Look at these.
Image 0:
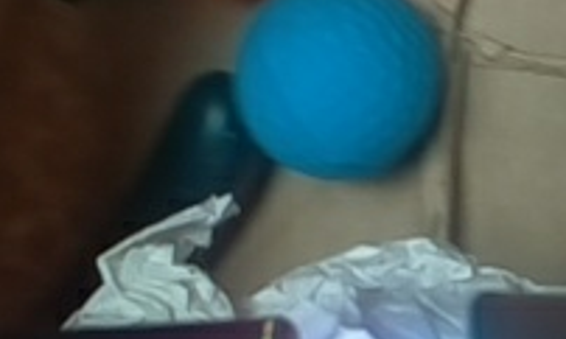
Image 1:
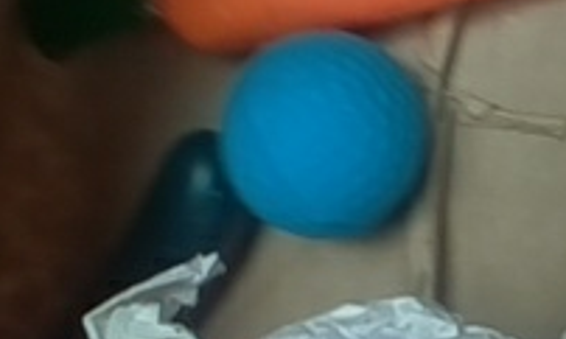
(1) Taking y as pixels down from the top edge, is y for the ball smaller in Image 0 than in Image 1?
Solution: yes
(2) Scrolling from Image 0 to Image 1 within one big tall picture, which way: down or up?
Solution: up
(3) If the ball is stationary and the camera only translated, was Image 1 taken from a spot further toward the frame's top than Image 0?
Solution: yes
